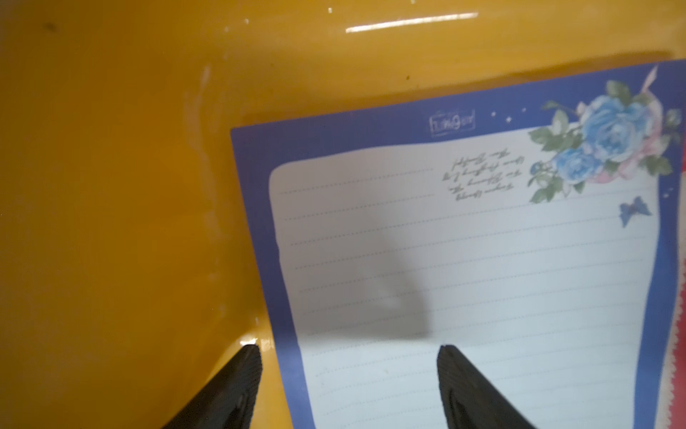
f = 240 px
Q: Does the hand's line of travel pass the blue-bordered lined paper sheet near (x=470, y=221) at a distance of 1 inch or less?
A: nope
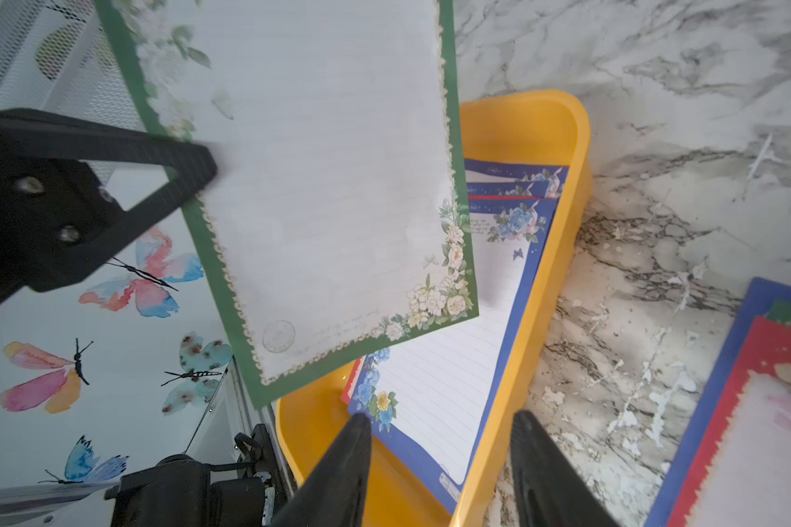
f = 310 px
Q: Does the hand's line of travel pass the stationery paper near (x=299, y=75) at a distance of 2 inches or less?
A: nope
